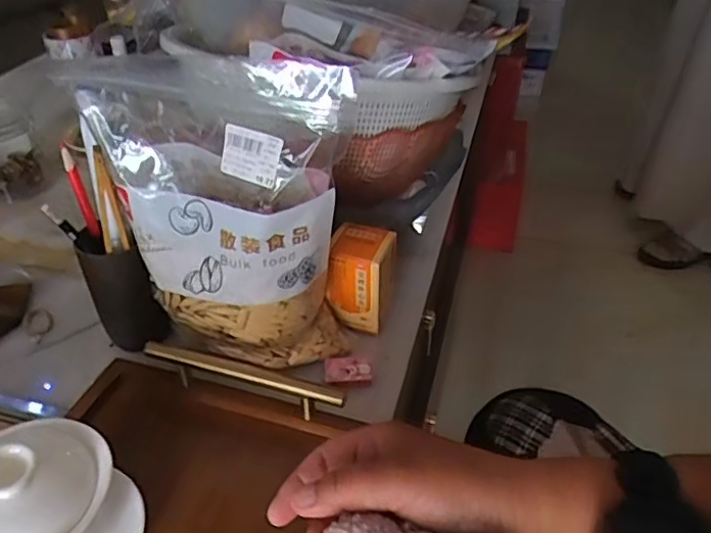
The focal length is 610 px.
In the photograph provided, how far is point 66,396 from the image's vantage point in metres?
0.464

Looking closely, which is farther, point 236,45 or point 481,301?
point 481,301

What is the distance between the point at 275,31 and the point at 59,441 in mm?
295

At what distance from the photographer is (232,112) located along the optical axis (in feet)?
1.166

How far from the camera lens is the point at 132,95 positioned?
1.233ft

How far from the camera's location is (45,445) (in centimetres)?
34.0

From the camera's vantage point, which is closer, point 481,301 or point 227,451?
point 227,451

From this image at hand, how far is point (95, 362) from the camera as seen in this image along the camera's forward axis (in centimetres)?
48.7

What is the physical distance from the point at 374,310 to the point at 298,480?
18.4cm

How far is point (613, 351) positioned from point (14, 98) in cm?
132.7

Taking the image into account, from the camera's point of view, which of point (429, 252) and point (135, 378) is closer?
point (135, 378)

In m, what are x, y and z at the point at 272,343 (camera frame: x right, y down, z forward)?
(-0.061, 0.057, 0.449)

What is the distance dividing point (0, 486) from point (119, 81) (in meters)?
0.236

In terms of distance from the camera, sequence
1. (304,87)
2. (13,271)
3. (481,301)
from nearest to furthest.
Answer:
(304,87), (13,271), (481,301)

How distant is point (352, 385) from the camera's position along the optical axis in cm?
46.3

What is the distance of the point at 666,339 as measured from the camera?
4.747ft

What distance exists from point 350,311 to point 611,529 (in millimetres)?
267

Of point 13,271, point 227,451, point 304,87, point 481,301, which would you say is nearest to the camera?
point 304,87

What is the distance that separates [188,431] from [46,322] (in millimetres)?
175

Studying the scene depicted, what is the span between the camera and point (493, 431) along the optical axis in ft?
1.651

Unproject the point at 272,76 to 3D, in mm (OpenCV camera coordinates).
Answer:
(-46, -104, 334)

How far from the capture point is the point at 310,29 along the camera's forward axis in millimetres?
409

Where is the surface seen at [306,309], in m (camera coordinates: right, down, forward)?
(-0.036, 0.032, 0.447)
